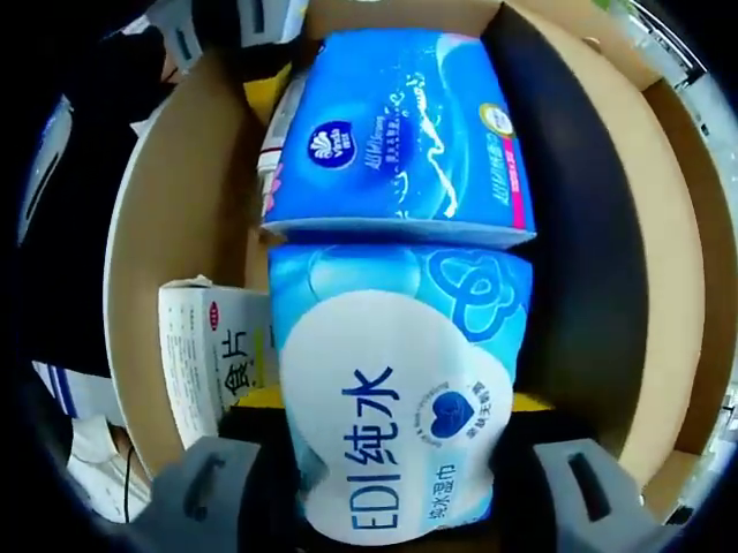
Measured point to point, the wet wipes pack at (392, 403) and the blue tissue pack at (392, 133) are 0.084 m apart.
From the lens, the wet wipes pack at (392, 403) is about 0.061 m away.
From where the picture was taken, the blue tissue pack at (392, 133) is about 0.070 m away.
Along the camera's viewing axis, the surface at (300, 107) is 0.079 m out.
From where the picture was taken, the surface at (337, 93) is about 0.074 m away.
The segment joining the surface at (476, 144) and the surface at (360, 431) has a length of 0.099 m.
